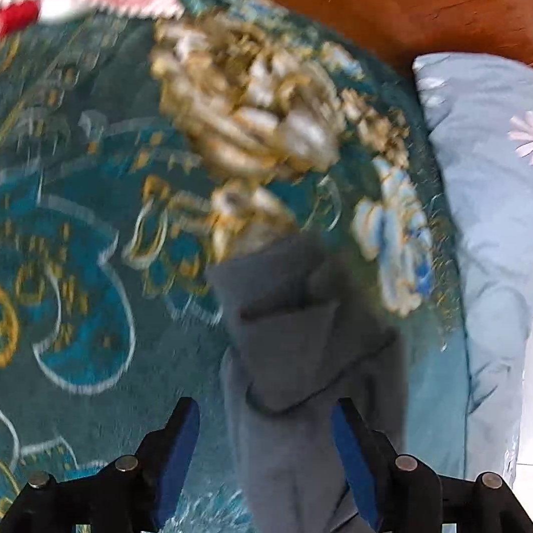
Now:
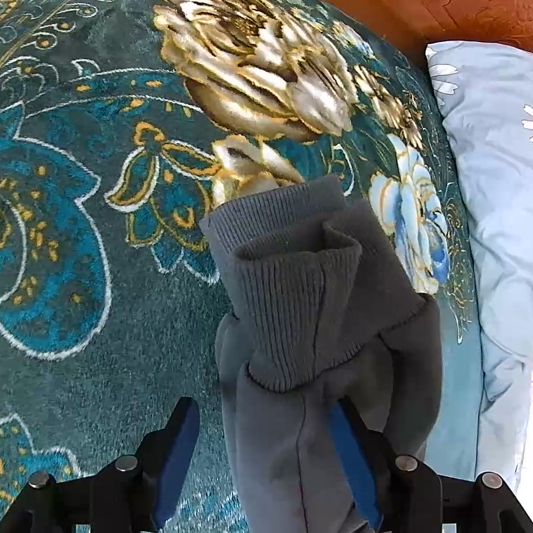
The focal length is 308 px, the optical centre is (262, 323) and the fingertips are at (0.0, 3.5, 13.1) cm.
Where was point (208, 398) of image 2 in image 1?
[215, 417]
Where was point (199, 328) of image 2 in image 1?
[207, 359]
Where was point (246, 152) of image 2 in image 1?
[241, 200]
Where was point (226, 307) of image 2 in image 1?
[228, 341]
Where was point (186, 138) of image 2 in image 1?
[188, 189]
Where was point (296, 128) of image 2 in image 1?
[286, 168]
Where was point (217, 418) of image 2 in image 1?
[223, 432]
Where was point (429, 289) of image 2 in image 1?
[412, 305]
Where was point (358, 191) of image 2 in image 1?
[343, 220]
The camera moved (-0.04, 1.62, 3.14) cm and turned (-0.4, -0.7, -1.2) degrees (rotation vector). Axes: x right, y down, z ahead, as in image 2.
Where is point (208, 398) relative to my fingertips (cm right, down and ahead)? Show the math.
Match in image 1: (215, 417)
Lens distortion: too large to triangulate
Estimated depth ~ 14.0 cm
Right of the camera ~ -2.6 cm
Down from the camera ~ 3.5 cm
Offset = (right, down, depth) - fingertips = (-2.6, 3.5, 14.0) - (0.0, 3.5, 13.1) = (-2.6, 0.0, 0.9) cm
If I closed now, would that point be between the fingertips? maybe
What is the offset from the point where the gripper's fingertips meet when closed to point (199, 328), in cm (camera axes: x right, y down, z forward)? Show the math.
Match in image 1: (207, 359)
Lens distortion: small
Without the rotation = (207, 359) rotated by (0.4, 0.7, 1.2) degrees = (210, 356)
Disparity in y = 356 - 328 = 28 px
Pixels from centre = 356 - 323 = 33 px
Depth = (focal length * move down - pixels from centre * move ahead) / disparity = (308 * 1.62 - 33 * 3.14) / 28 = (498.96 - 103.62) / 28 = 395.34 / 28 = 14.1 cm
Right of the camera = (x - centre x) * depth / focal length = (199 - 262) * 14.1 / 308 = -2.9 cm
Down from the camera = (y - centre y) * depth / focal length = (328 - 323) * 14.1 / 308 = 0.2 cm
Offset = (right, down, depth) - fingertips = (-2.9, 0.2, 14.1) - (0.0, 3.5, 13.1) = (-2.9, -3.3, 1.0) cm
If I closed now, would that point be between the fingertips? no
